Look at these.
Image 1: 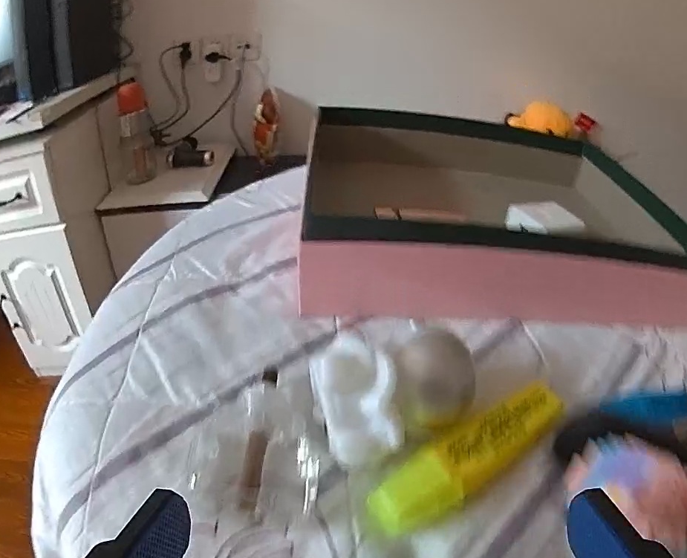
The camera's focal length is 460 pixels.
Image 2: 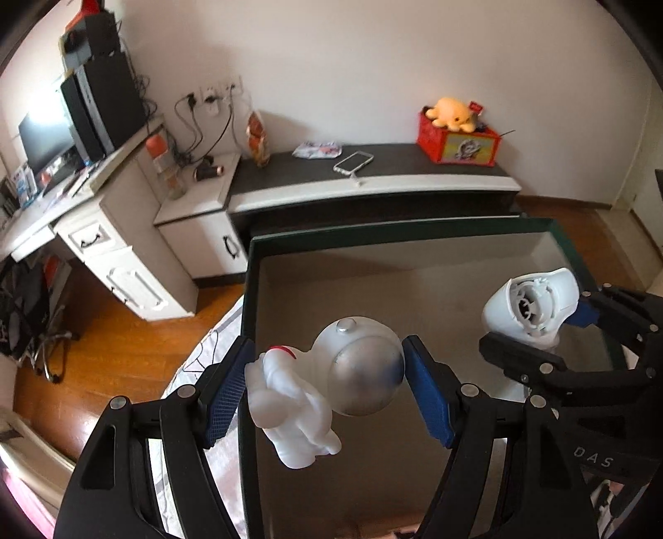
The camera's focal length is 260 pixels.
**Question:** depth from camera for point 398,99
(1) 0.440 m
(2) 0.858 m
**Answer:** 2

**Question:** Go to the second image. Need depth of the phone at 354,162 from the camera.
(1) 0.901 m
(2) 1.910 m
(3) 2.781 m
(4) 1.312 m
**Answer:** 1

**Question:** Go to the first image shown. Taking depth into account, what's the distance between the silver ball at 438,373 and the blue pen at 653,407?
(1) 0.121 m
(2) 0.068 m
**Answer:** 1

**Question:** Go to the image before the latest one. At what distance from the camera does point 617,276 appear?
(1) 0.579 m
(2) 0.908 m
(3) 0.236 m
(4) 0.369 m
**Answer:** 3

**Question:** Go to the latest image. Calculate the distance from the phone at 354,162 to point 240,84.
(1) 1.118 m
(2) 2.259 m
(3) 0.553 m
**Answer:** 3

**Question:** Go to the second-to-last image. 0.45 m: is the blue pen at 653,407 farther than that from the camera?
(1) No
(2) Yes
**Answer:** 1

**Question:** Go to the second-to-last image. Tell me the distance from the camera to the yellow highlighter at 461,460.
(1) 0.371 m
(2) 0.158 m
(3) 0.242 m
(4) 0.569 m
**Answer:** 2

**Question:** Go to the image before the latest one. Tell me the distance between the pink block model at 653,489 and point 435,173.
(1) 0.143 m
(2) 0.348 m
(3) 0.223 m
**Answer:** 2

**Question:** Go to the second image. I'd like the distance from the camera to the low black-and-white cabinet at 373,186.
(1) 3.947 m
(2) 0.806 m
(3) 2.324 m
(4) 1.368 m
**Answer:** 2

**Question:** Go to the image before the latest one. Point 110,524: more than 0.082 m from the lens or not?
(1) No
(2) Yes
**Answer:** 2

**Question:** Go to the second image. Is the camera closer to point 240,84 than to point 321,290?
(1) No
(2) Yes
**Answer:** 1

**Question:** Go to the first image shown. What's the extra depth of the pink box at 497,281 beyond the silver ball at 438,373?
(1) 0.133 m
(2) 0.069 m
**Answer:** 2

